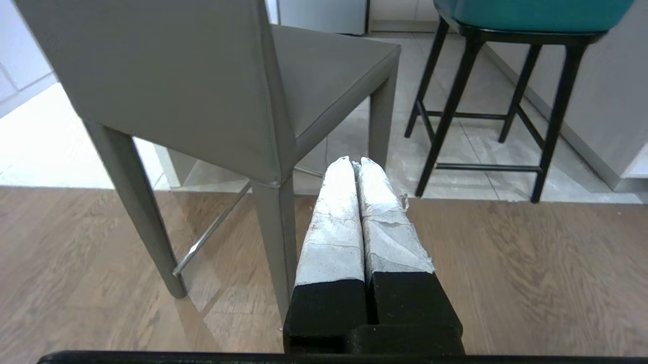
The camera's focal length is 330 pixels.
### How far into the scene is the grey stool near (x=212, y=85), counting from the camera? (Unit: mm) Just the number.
316

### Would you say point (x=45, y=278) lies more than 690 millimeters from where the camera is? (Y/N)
Y

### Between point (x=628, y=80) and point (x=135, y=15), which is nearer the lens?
point (x=135, y=15)

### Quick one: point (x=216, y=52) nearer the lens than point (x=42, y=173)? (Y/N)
Y

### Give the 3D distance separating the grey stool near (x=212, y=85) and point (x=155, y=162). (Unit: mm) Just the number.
1099

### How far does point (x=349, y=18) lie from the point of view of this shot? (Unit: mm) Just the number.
2299

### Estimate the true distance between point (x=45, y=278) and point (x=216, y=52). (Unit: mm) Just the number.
964

